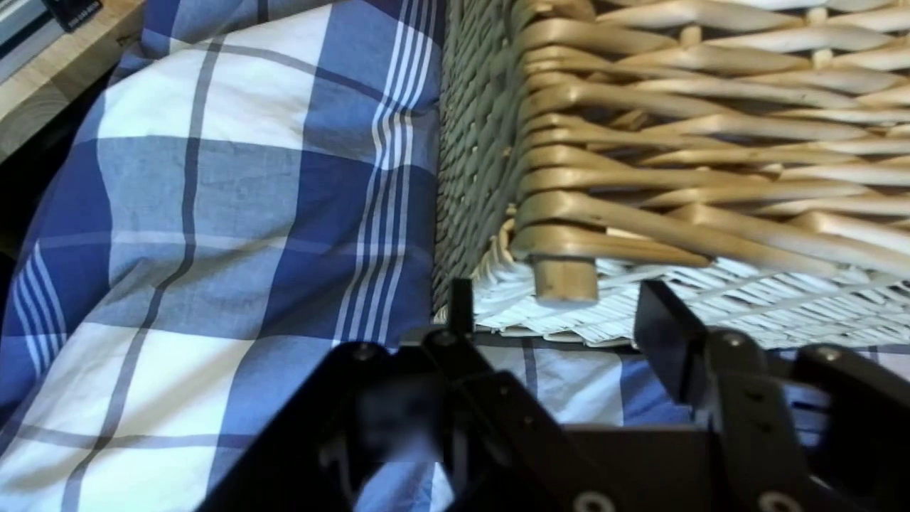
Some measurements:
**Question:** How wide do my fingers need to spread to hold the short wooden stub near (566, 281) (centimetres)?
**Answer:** 1.7 centimetres

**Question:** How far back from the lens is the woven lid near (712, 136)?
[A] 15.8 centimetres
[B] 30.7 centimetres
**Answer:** [A] 15.8 centimetres

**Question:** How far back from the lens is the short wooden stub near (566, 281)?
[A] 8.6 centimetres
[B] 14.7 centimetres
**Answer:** [B] 14.7 centimetres

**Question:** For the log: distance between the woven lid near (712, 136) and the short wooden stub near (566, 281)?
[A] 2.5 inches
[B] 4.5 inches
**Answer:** [A] 2.5 inches

